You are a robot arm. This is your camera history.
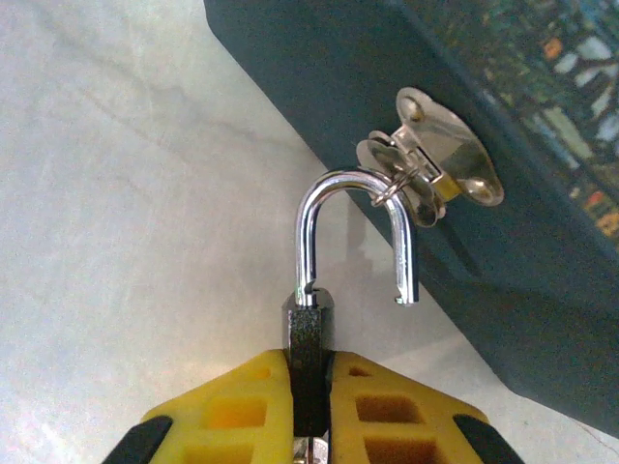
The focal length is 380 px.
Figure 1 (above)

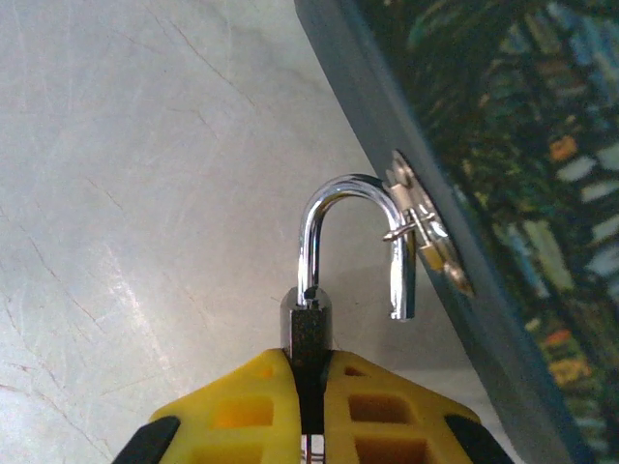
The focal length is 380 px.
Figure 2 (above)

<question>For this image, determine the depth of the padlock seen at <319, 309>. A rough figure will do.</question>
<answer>9 centimeters</answer>
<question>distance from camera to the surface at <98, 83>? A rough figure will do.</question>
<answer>13 centimeters</answer>
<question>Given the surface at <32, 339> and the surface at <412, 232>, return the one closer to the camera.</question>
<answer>the surface at <412, 232></answer>
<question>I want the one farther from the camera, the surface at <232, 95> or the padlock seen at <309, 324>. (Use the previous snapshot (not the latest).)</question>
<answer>the surface at <232, 95></answer>
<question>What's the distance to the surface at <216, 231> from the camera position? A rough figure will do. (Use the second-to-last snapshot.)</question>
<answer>12 centimeters</answer>
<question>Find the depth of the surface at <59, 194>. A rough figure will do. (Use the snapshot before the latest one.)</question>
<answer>11 centimeters</answer>
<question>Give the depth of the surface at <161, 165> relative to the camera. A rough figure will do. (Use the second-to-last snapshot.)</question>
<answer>12 centimeters</answer>
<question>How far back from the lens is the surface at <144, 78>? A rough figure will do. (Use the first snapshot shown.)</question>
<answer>12 centimeters</answer>
